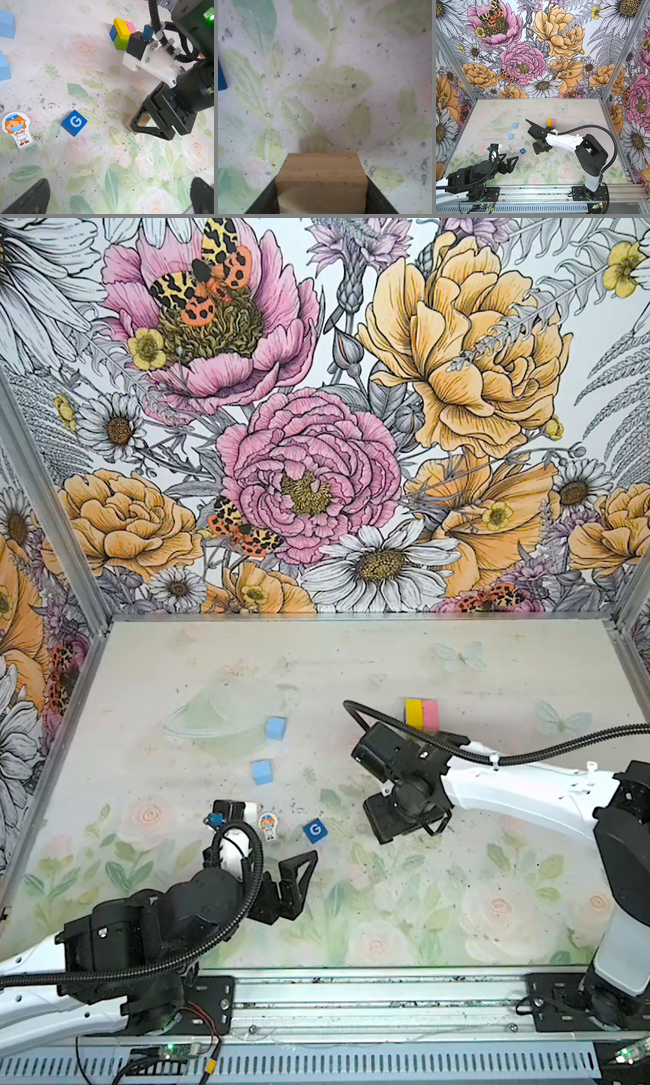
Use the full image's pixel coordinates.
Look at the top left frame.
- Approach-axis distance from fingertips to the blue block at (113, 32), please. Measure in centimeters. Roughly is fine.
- 39 centimetres
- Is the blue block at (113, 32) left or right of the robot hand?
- left
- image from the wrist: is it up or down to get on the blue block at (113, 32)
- up
